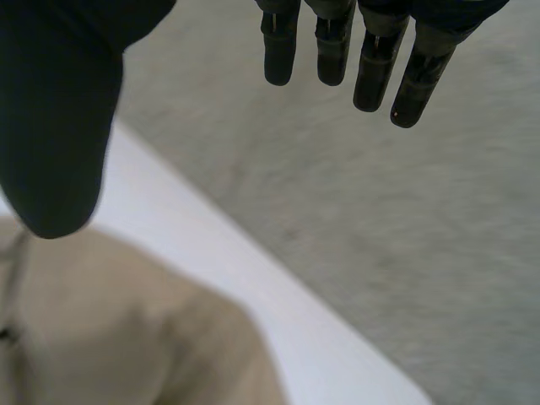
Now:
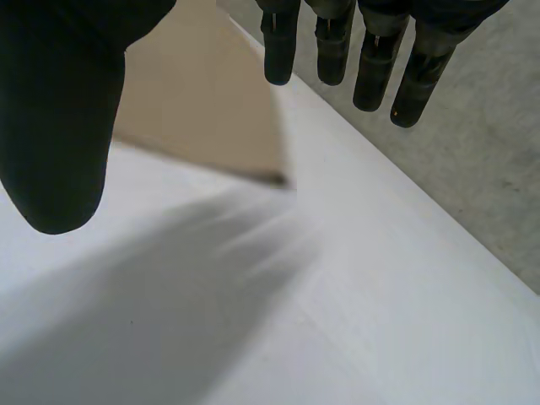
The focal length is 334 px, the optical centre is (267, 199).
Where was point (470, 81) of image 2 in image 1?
[338, 195]
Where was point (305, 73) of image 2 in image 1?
[199, 181]
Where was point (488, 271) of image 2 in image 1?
[369, 369]
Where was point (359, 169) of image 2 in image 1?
[245, 283]
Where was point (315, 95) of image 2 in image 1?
[209, 204]
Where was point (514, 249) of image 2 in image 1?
[392, 340]
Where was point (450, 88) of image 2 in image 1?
[323, 200]
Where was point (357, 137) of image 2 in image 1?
[248, 244]
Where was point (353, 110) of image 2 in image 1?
[245, 217]
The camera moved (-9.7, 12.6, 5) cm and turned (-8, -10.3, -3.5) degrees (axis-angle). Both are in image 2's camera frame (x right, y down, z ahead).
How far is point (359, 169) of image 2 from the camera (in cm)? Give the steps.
In image 1: (245, 283)
Lens distortion: small
With the camera's turn undone = (245, 283) rotated by (8, 10.3, 3.5) degrees = (302, 235)
Disparity in y = 235 - 169 = 66 px
Pixels from centre = 235 - 199 = 36 px
Depth = (focal length · move down - pixels from centre · move ahead) / disparity = (334 · 12.6 - 36 · 5) / 66 = (4208.4 - 180) / 66 = 4028.4 / 66 = 61.0 cm
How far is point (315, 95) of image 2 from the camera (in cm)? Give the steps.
In image 1: (209, 204)
Lens distortion: small
With the camera's turn undone = (209, 204) rotated by (8, 10.3, 3.5) degrees = (271, 156)
Disparity in y = 156 - 95 = 61 px
Pixels from centre = 156 - 199 = -43 px
Depth = (focal length · move down - pixels from centre · move ahead) / disparity = (334 · 12.6 - (-43) · 5) / 61 = (4208.4 - (-215)) / 61 = 4423.4 / 61 = 72.5 cm
